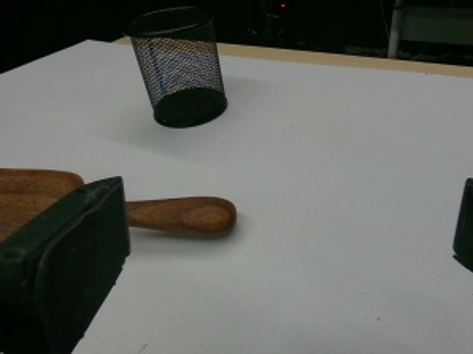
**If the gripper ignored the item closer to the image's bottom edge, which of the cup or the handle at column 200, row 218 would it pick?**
the cup

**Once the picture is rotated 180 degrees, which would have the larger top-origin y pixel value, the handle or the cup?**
the cup

